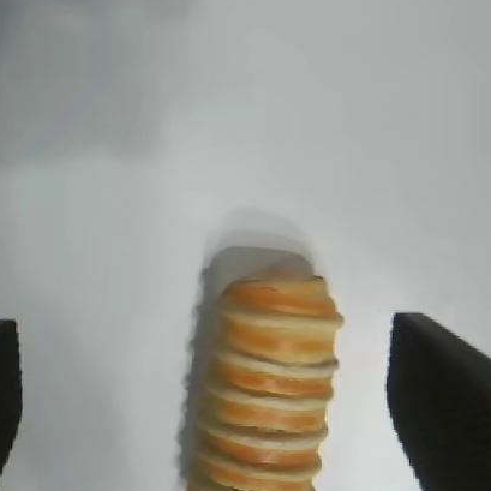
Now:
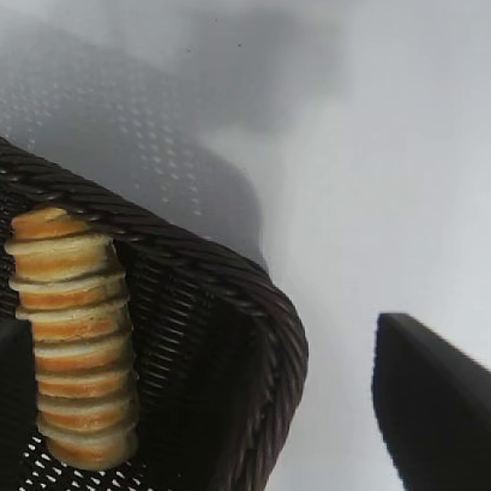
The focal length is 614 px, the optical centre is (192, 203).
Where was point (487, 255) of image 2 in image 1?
[148, 231]
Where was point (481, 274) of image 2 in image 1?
[148, 250]
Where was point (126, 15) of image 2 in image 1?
out of view
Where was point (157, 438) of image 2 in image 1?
out of view
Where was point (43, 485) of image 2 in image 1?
out of view
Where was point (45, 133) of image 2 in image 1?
out of view
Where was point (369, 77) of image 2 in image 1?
[1, 91]
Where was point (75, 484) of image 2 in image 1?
out of view
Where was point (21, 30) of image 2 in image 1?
out of view
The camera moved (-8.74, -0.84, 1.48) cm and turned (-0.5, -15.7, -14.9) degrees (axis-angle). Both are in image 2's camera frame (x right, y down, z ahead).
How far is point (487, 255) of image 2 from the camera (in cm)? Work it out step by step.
Match in image 1: (148, 231)
Lens distortion: small
Without the rotation = (148, 231) rotated by (0.5, 15.7, 14.9) degrees = (311, 236)
Parallax in x = 311 - 487 = -176 px
Pixels from centre = 311 - 192 = 119 px
Depth = (focal length * move right - pixels from centre * move ahead) / parallax = (614 * (-8.74) - 119 * 1.48) / (-176) = (-5366.36 - 176.12) / (-176) = -5542.48 / (-176) = 31.5 cm
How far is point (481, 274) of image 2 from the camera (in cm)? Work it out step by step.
Match in image 1: (148, 250)
Lens distortion: small
Without the rotation = (148, 250) rotated by (0.5, 15.7, 14.9) degrees = (306, 254)
Parallax in x = 306 - 481 = -175 px
Pixels from centre = 306 - 192 = 114 px
Depth = (focal length * move right - pixels from centre * move ahead) / parallax = (614 * (-8.74) - 114 * 1.48) / (-175) = (-5366.36 - 168.72) / (-175) = -5535.08 / (-175) = 31.6 cm
